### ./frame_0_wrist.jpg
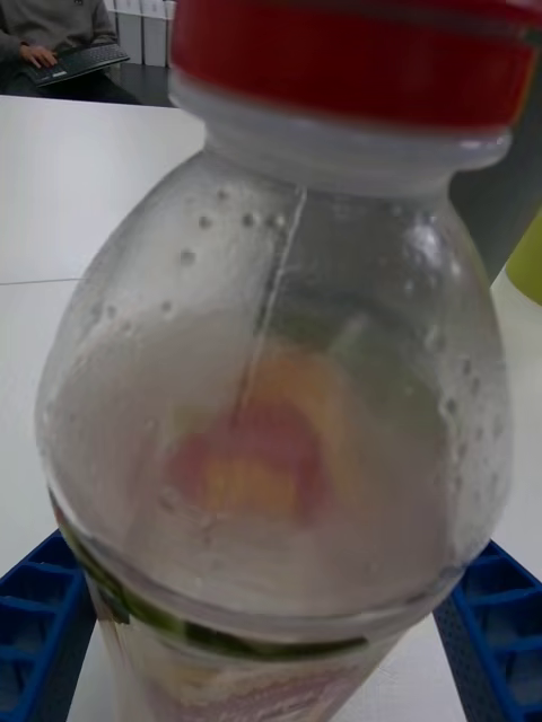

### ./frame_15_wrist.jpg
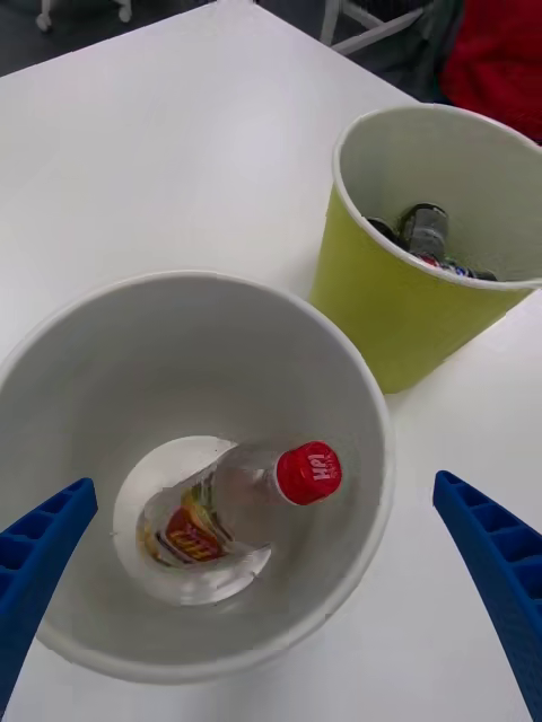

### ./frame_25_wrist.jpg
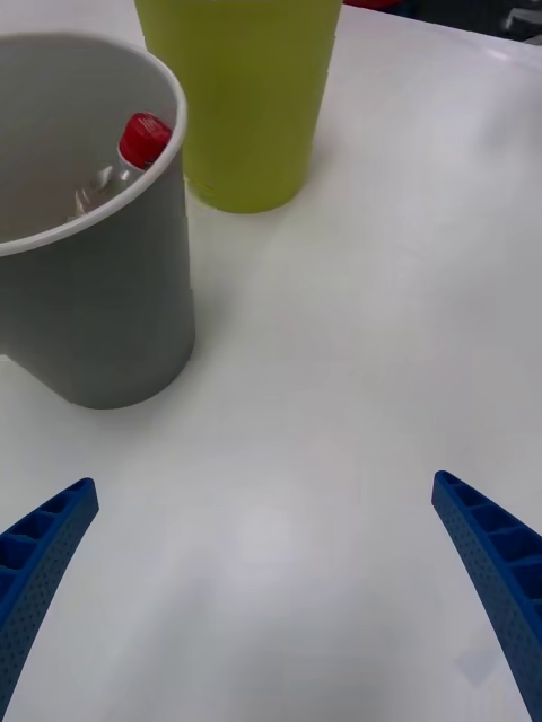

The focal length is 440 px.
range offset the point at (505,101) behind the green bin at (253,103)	9.0 inches
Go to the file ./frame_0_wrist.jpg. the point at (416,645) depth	7.0 inches
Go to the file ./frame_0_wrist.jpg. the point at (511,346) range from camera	14.1 inches
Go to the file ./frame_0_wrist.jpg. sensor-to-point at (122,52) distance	80.2 inches
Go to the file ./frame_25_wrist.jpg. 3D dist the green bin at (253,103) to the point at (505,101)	17.6 inches
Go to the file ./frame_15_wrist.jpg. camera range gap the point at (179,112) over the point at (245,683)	13.3 inches
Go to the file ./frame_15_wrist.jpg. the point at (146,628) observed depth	9.7 inches
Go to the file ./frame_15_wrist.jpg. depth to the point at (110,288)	10.1 inches
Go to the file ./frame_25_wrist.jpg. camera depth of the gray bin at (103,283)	9.9 inches
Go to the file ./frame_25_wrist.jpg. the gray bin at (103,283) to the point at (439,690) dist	13.8 inches
